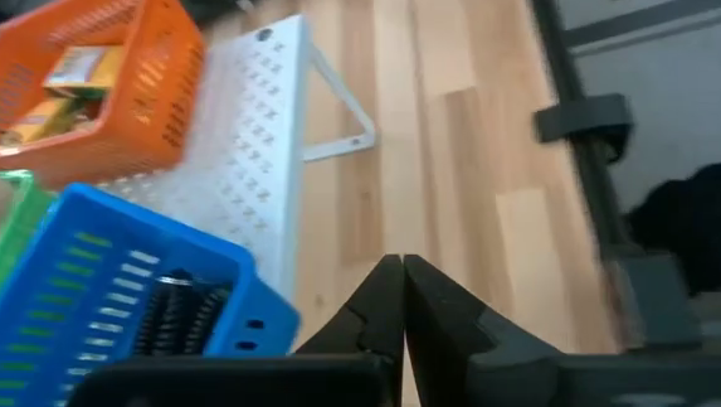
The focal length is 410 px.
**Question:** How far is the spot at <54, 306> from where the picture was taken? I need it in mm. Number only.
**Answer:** 174

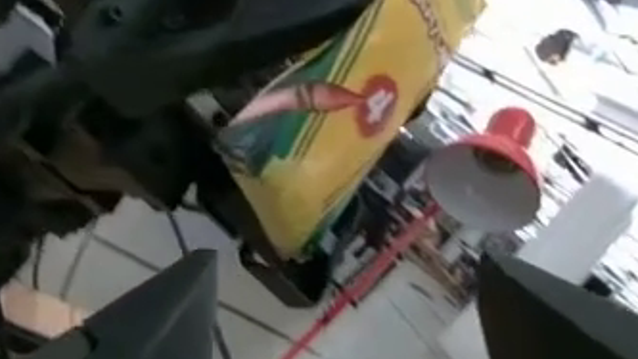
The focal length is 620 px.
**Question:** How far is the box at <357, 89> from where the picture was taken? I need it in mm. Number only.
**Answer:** 140

